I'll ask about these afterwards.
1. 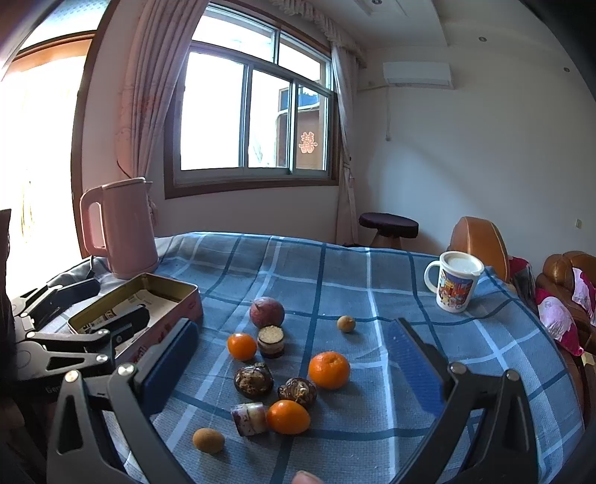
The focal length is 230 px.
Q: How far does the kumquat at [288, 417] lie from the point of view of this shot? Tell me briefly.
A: Maybe 165 mm.
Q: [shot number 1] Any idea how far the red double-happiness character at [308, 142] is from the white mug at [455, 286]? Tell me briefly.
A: About 2155 mm apart.
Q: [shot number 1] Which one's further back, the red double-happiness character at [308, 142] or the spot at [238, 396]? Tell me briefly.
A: That would be the red double-happiness character at [308, 142].
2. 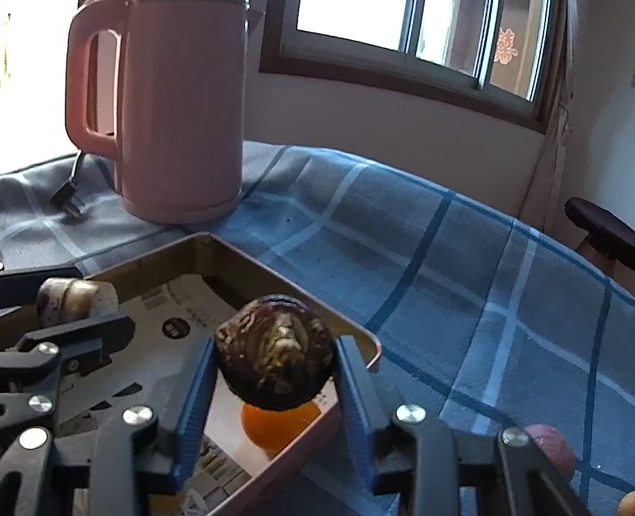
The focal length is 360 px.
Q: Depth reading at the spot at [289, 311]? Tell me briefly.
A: Maybe 117 mm.
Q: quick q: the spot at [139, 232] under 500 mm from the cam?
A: yes
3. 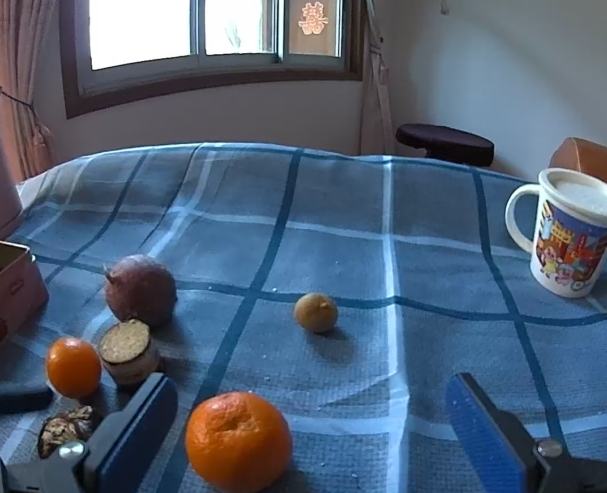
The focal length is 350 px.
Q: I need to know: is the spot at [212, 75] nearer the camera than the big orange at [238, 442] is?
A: no
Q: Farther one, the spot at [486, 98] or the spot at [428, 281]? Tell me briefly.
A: My answer is the spot at [486, 98].
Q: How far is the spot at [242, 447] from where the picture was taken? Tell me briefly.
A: 116 mm from the camera.
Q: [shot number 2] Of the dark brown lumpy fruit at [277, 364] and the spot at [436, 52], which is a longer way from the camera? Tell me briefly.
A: The more distant is the spot at [436, 52].
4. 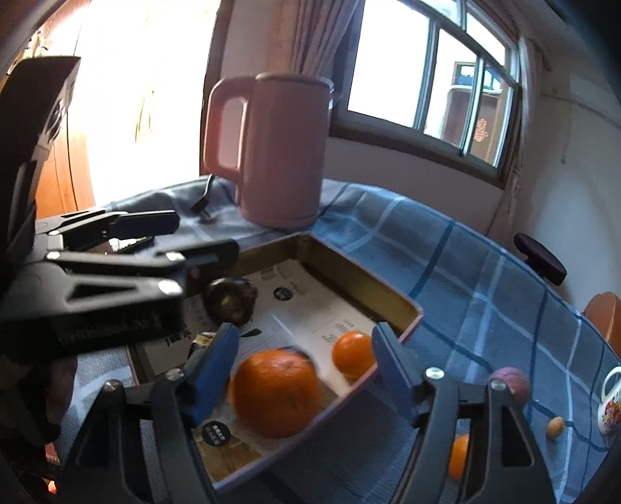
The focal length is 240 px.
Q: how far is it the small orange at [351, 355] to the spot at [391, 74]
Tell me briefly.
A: About 1425 mm apart.
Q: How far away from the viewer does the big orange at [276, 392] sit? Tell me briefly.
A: Roughly 97 mm from the viewpoint.
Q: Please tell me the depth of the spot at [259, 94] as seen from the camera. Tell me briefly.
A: Close to 256 mm.
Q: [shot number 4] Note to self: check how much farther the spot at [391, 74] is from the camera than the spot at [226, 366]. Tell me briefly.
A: 826 mm behind.
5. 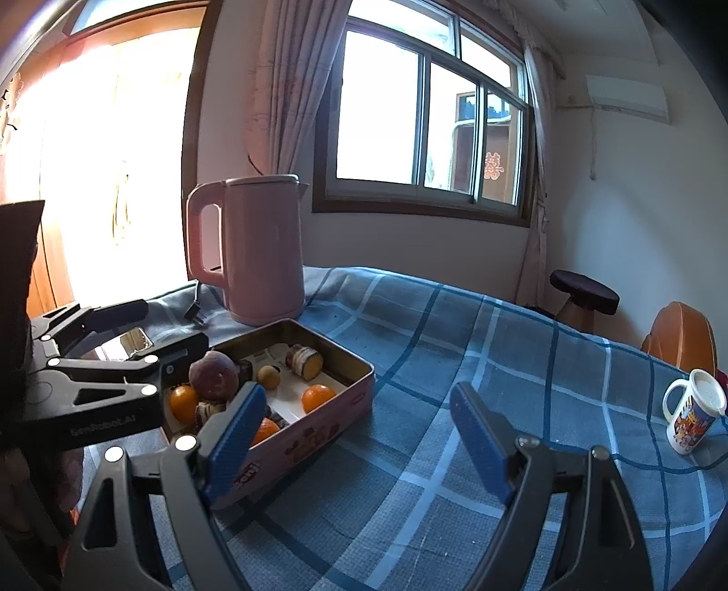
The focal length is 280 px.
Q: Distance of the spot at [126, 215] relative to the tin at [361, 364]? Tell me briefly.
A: Best guess: 1383 mm.
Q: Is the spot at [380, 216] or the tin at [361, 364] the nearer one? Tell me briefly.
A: The tin at [361, 364] sits closer.
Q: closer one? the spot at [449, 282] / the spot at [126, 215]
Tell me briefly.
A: That would be the spot at [126, 215].
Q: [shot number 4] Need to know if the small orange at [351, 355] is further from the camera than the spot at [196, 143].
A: no
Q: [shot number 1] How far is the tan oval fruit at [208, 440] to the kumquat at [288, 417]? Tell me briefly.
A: ~77 mm
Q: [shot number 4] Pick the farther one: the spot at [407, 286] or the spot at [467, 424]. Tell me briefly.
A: The spot at [407, 286], by depth.
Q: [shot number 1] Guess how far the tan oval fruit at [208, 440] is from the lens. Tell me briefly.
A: 141 mm, roughly.
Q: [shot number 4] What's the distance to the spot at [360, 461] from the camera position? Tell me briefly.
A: Around 112 mm.
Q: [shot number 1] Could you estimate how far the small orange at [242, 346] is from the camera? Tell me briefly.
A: Roughly 258 mm from the viewpoint.
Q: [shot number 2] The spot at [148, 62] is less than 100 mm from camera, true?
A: no
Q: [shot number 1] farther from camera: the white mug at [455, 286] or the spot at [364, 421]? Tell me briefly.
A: I think the white mug at [455, 286].
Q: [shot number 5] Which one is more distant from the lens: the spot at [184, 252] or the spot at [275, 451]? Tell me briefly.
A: The spot at [184, 252] is farther.
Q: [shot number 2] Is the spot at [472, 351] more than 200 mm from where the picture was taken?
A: yes
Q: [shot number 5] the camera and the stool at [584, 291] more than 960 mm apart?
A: yes
